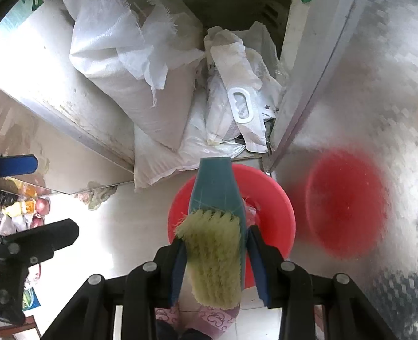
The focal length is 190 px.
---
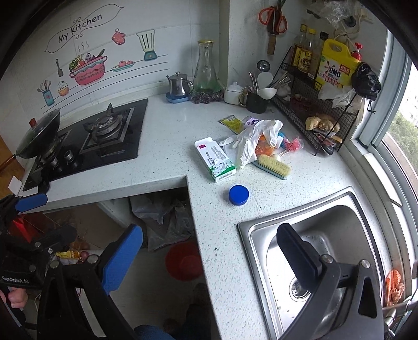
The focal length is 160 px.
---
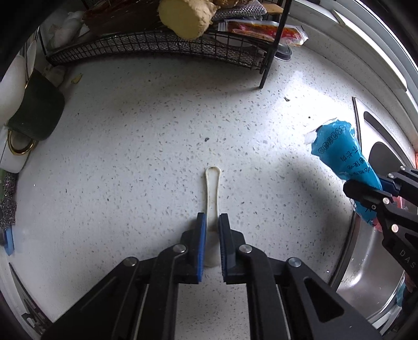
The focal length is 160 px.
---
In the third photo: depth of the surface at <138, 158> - 13.1 cm
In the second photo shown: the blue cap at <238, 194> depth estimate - 33.7 cm
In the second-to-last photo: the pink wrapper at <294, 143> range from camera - 41.1 cm
